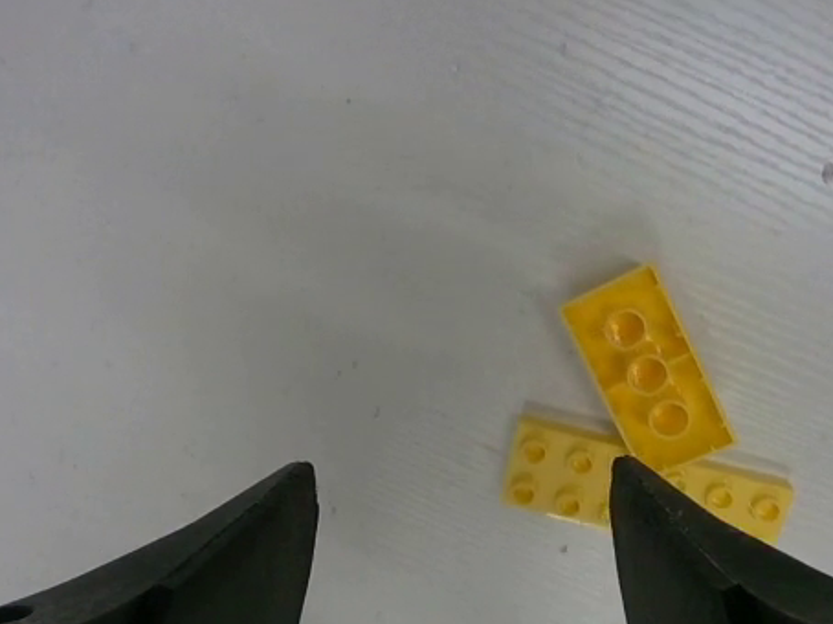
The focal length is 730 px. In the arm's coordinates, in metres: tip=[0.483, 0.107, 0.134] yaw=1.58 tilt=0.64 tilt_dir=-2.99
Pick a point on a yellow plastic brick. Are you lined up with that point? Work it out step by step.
Yellow plastic brick: pixel (624, 325)
Where the gripper would land if lowered straight down: (505, 366)
Offset right in the image ≈ 0.038 m
Offset up in the image ≈ 0.017 m
Image right, in the arm's axes = (cos(yaw), sin(yaw)) = (cos(1.58), sin(1.58)) = (-0.009, 1.000)
Image up, in the arm's axes = (-sin(yaw), cos(yaw)) = (-1.000, -0.009)
Move = offset right × image right + offset up × image up = 0.038 × (-0.009, 1.000) + 0.017 × (-1.000, -0.009) = (-0.017, 0.038) m
Goal = tip + move = (0.483, 0.107) + (-0.017, 0.038) = (0.466, 0.145) m
Distance to move = √((-0.017)² + 0.038²) = 0.042 m
Lined up (within 0.02 m)? 0.042 ≥ 0.02, so no
